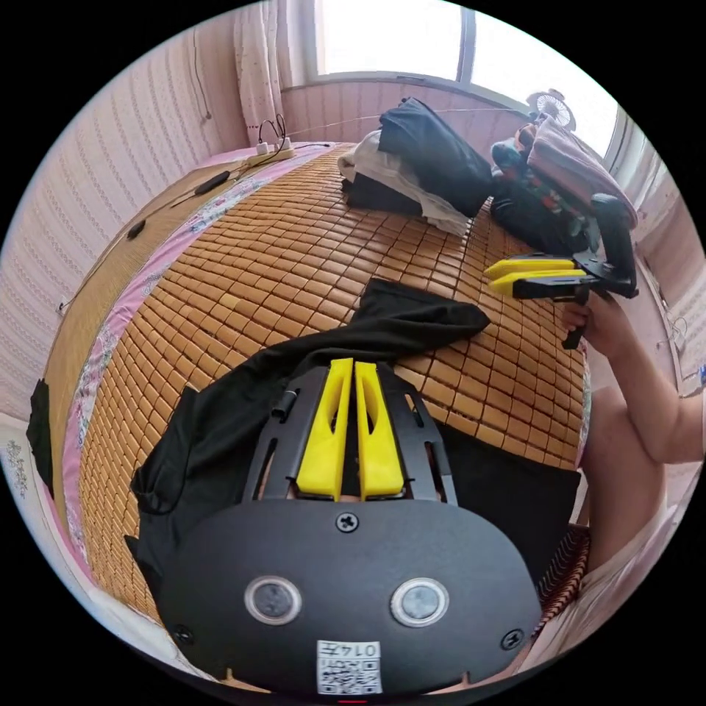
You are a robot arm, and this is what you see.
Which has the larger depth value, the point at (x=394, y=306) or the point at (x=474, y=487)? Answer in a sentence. In this photo, of the point at (x=394, y=306) and the point at (x=474, y=487), the more distant one is the point at (x=394, y=306).
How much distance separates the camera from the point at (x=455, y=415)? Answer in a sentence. The scene depth at the point at (x=455, y=415) is 242 mm.
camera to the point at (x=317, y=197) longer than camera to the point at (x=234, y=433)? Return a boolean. True
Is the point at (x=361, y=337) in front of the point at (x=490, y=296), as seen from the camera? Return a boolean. True
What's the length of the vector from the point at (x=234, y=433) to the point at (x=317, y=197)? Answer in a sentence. The actual distance between the point at (x=234, y=433) and the point at (x=317, y=197) is close to 549 mm.
